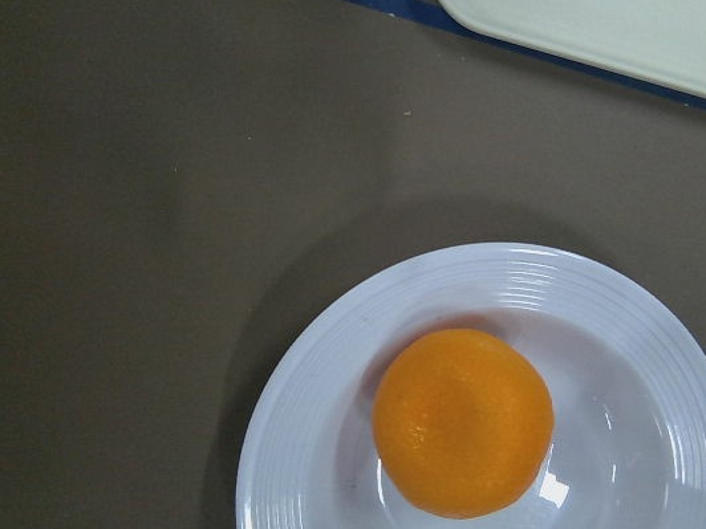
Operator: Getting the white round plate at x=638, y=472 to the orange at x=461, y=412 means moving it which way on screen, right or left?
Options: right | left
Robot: left
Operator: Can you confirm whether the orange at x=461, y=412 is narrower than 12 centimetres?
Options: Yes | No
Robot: Yes
